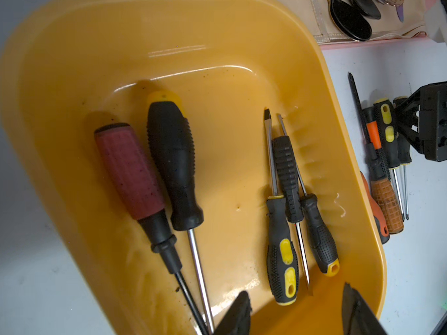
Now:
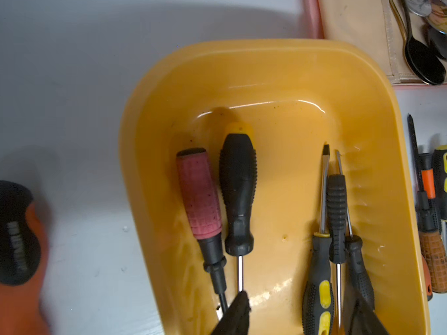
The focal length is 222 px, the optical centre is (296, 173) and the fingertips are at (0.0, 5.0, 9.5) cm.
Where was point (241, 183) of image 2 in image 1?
[175, 153]
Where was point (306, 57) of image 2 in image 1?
[218, 10]
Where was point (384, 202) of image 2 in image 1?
[327, 156]
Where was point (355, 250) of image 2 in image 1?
[311, 206]
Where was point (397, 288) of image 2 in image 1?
[354, 234]
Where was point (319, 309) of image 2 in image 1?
[282, 266]
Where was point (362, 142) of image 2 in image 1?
[298, 100]
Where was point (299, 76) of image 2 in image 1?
[221, 37]
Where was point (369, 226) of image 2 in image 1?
[320, 181]
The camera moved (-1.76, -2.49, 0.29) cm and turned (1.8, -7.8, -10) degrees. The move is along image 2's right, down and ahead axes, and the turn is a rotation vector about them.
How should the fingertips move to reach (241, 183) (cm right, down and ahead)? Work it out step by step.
In image 1: (175, 153)
Lens distortion: small
Corrected for the turn = (175, 153) rotated by (-1.8, 7.8, 10) degrees = (216, 144)
Parallax in y = 144 - 183 = -39 px
Pixels from centre = 144 - 173 = -29 px
Depth = (focal length · move down - pixels from centre · move ahead) / parallax = (222 · (-2.49) - (-29) · 0.29) / (-39) = (-552.78 - (-8.41)) / (-39) = -544.37 / (-39) = 14.0 cm
Right of the camera = (x - centre x) · depth / focal length = (241 - 296) · 14.0 / 222 = -3.5 cm
Down from the camera = (y - centre y) · depth / focal length = (183 - 173) · 14.0 / 222 = 0.6 cm
From the fingertips = (right, down, depth) - fingertips = (-3.5, 0.6, 14.0) - (0.0, 5.0, 9.5) = (-3.5, -4.4, 4.5) cm
If I closed now, would that point be between the fingertips? no
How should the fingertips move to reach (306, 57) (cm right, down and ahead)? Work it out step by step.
In image 1: (218, 10)
Lens distortion: small
Corrected for the turn = (218, 10) rotated by (-1.8, 7.8, 10) degrees = (279, 17)
Parallax in y = 17 - 57 = -40 px
Pixels from centre = 17 - 173 = -156 px
Depth = (focal length · move down - pixels from centre · move ahead) / parallax = (222 · (-2.49) - (-156) · 0.29) / (-40) = (-552.78 - (-45.24)) / (-40) = -507.54 / (-40) = 12.7 cm
Right of the camera ≈ 0.5 cm
Down from the camera ≈ -6.2 cm
From the fingertips = (right, down, depth) - fingertips = (0.5, -6.2, 12.7) - (0.0, 5.0, 9.5) = (0.5, -11.2, 3.2) cm
If I closed now, would that point be between the fingertips? no
